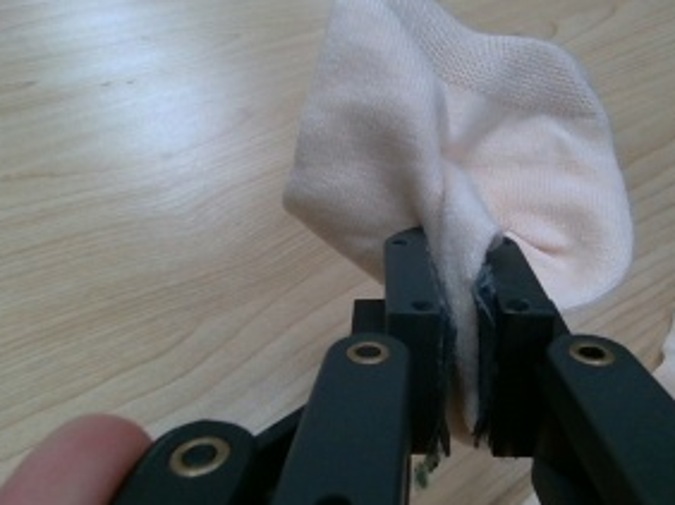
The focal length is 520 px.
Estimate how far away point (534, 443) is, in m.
0.08
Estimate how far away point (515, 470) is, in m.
0.15
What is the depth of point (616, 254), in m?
0.11
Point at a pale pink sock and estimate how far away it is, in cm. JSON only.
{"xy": [487, 159], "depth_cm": 11.4}
